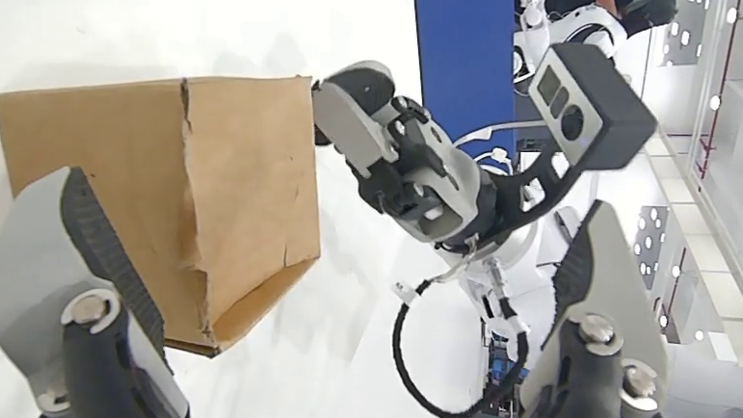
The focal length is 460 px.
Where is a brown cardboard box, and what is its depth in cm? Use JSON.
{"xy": [199, 173], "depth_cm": 13.9}
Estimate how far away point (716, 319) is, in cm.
576.4
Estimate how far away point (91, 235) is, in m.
0.095
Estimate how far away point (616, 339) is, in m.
0.082
